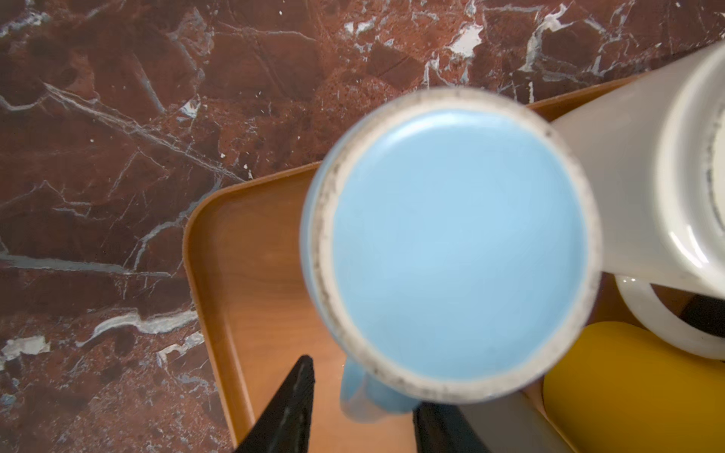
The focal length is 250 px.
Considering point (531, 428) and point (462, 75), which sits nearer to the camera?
point (531, 428)

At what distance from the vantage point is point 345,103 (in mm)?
157

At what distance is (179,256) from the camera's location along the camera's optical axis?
164 millimetres

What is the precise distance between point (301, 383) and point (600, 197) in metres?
0.124

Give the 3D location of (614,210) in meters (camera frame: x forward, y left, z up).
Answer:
(0.092, -0.092, 0.005)

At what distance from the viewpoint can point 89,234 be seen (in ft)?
0.538

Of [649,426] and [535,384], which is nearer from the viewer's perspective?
[649,426]

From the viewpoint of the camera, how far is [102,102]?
0.522 feet

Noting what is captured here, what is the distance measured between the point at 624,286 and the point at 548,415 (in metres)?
0.085

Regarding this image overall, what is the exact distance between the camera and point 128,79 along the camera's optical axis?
15.8cm

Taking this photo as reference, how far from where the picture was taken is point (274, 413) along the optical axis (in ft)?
0.217

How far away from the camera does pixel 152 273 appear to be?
0.540 feet

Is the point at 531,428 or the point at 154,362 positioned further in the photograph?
the point at 154,362

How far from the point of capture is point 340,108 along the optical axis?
0.514 ft

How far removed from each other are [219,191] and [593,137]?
181 mm

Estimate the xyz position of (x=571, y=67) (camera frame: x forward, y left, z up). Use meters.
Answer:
(0.153, -0.127, 0.089)

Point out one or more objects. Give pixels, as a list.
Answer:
- light-blue mug (456, 244)

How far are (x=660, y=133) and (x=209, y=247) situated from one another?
0.677ft
